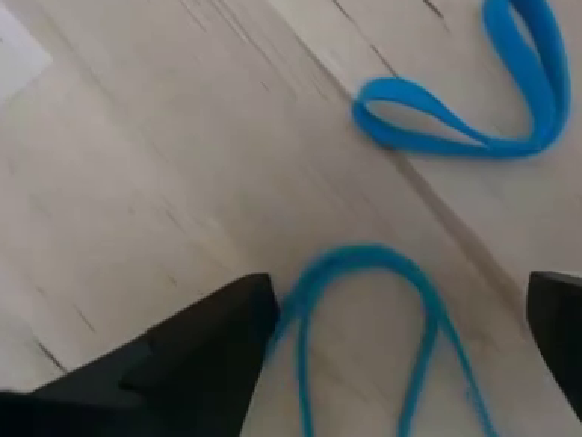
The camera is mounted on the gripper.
- I'd like the distance from the camera to point (86, 347). Tell me briefly.
- Seen from the camera, point (86, 347) lies at a depth of 0.113 metres.
- Work out how far point (434, 362) is from the camera's viewpoint. Tell me briefly.
- Relative to the camera, point (434, 362) sits at a depth of 0.110 metres.
- Compute the depth of point (29, 356) in camera coordinates. Tell me briefly.
- From the viewpoint of this photo, point (29, 356) is 0.113 metres away.
